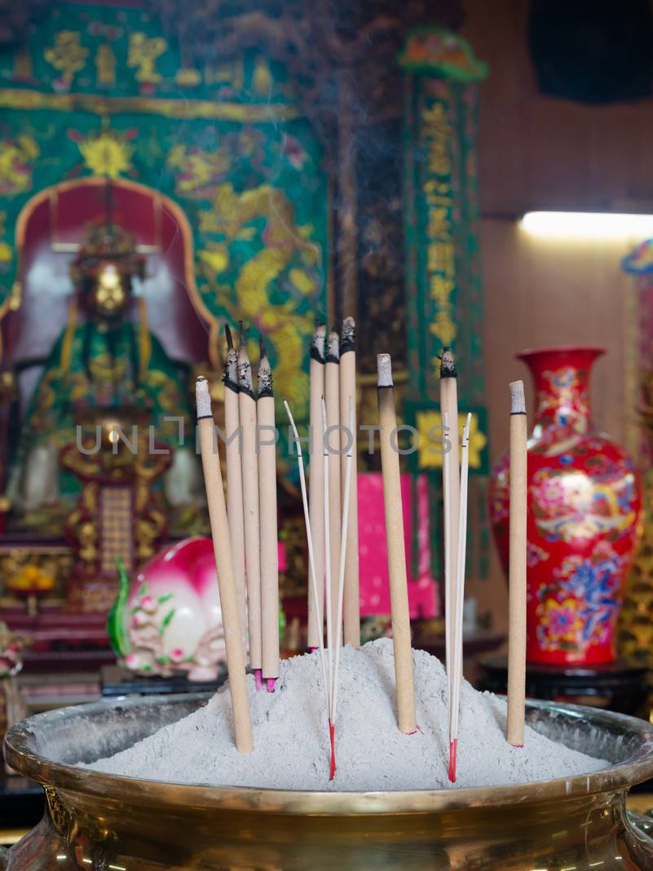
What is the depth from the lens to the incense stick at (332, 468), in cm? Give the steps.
Edges: (330, 335), (334, 646)
Actual size parallel to the image plane ≈ 23.2 cm
Size in the image = sqrt((334 - 330)^2 + (646 - 335)^2) = 311 px
Focal length ≈ 1140 px
Depth = focal length * actual size / size in the image = 1140 * 23.2 / 311 = 85.0 cm
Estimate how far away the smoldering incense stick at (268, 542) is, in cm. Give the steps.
Edges: (266, 357), (272, 689)
Actual size parallel to the image plane ≈ 22.9 cm
Size in the image = sqrt((272 - 266)^2 + (689 - 357)^2) = 332 px
Depth = focal length * actual size / size in the image = 1140 * 22.9 / 332 = 78.6 cm
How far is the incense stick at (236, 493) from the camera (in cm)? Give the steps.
Edges: (228, 324), (238, 613)
Actual size parallel to the image plane ≈ 20.6 cm
Size in the image = sqrt((238 - 228)^2 + (613 - 324)^2) = 289 px
Depth = focal length * actual size / size in the image = 1140 * 20.6 / 289 = 81.3 cm
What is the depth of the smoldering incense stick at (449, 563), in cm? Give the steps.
Edges: (449, 350), (449, 778)
Actual size parallel to the image plane ≈ 27.9 cm
Size in the image = 778 - 350 = 428 px
Depth = focal length * actual size / size in the image = 1140 * 27.9 / 428 = 74.3 cm
